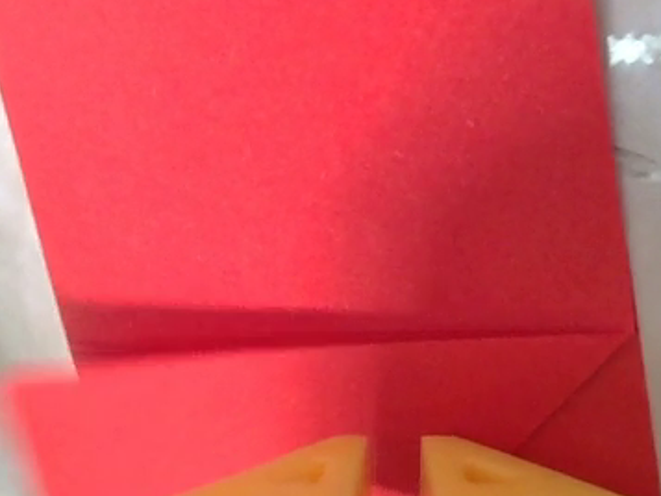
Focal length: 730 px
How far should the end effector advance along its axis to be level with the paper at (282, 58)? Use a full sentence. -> The remaining forward travel before the fingers are even with the paper at (282, 58) is 2.0 centimeters.
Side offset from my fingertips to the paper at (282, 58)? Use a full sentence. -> Laterally, the paper at (282, 58) lies away from the gripper tips by 1.4 centimeters to the left.
